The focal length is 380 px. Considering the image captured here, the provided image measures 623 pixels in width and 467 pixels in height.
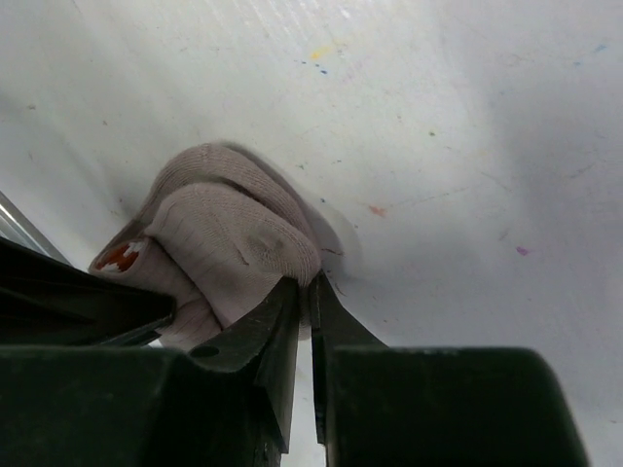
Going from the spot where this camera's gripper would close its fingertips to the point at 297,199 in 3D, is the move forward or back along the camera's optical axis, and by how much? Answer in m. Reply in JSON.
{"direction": "back", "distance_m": 0.019}

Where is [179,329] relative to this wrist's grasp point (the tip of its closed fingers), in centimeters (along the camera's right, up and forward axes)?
(-6.0, -2.8, 3.1)

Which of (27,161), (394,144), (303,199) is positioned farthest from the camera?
(27,161)

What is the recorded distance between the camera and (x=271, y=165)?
0.126m

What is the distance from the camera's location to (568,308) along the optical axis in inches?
4.18

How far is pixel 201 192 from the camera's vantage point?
13.8cm

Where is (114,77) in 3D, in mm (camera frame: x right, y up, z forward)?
(-74, 55, 136)

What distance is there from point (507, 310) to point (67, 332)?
0.502ft

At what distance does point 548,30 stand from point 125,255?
17.7cm

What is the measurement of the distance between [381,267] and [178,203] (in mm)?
81

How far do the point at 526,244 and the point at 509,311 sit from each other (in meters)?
0.027

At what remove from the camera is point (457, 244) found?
111mm

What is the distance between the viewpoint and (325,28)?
9.2 cm

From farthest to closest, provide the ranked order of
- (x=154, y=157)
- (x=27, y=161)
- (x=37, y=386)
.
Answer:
1. (x=27, y=161)
2. (x=154, y=157)
3. (x=37, y=386)

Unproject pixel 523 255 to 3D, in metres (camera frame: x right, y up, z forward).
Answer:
(0.055, -0.006, 0.103)

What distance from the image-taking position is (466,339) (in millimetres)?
132

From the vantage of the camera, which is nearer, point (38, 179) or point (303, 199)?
point (303, 199)

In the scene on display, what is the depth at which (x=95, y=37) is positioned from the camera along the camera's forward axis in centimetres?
12.8

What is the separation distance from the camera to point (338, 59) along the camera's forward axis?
95 mm

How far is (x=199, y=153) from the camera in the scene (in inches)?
5.23

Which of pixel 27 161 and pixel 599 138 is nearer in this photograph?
pixel 599 138

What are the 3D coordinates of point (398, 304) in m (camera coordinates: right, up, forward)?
(0.028, -0.026, 0.137)

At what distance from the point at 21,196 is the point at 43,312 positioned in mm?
143

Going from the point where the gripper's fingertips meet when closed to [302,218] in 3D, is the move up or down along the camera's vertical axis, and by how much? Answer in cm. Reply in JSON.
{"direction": "up", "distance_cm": 2.3}

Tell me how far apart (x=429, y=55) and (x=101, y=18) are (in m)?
0.106

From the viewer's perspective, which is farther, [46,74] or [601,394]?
[46,74]

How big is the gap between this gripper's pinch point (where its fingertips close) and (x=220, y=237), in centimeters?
3.7
